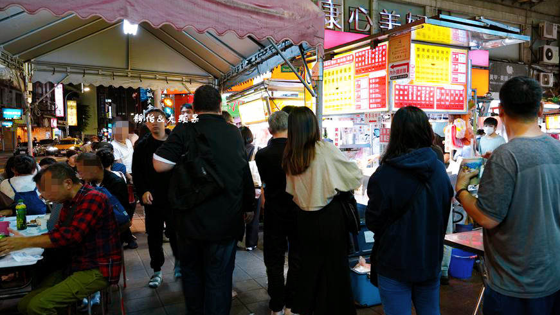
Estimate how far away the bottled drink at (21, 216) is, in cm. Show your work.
Edges: (20, 199), (22, 230)
Actual span ≈ 30.9 cm
Span in pixels = √((22 − 20)² + (230 − 199)²) = 31 px
Focal length ≈ 410 px
Distance = focal length × actual span ÷ span in pixels = 410 × 30.9 ÷ 31 = 408.7 cm
